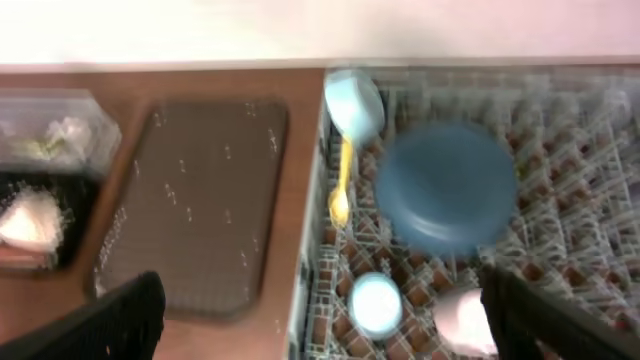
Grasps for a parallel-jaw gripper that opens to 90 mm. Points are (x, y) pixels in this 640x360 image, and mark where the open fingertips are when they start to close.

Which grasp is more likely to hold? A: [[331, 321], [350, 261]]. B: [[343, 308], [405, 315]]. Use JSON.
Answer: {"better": "B", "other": "slips"}

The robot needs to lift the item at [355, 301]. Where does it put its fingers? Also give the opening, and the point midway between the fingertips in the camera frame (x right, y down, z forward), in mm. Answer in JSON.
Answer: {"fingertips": [[347, 283], [405, 325]], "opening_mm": 86, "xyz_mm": [74, 158, 409]}

